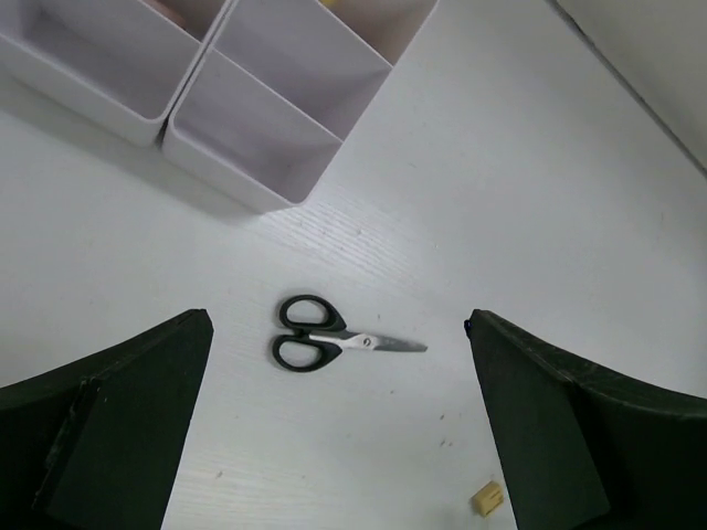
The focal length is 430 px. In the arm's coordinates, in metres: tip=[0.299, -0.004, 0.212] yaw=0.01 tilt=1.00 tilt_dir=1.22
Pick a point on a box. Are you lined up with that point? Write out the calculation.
Box: pixel (266, 133)
Spot straight below the gripper: (218, 297)
Error right in the picture ≈ 0.022 m
Error up in the picture ≈ 0.116 m
Picture right, in the arm's axes = (cos(yaw), sin(yaw)) = (cos(0.01), sin(0.01)) = (1.000, 0.010)
Picture up, in the arm's axes = (-sin(yaw), cos(yaw)) = (-0.010, 1.000)
Move = error right × picture right + error up × picture up = 0.022 × (1.000, 0.010) + 0.116 × (-0.010, 1.000) = (0.021, 0.116) m
Target = tip + move = (0.299, -0.004) + (0.021, 0.116) = (0.320, 0.112) m
Length of the move = √(0.021² + 0.116²) = 0.118 m
Lined up (within 0.02 m)? 0.118 ≥ 0.02, so no
